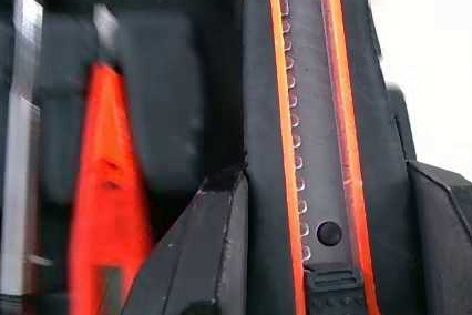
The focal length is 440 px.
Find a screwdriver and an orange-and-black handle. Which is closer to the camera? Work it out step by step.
Screwdriver: at (18, 249), depth ≈ 10.1 cm
Orange-and-black handle: at (335, 314), depth ≈ 7.8 cm
Comparison: 7.8 < 10.1
Closer: orange-and-black handle
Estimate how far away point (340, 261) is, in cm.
8.5
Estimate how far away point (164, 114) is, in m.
0.11
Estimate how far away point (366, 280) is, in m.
0.08
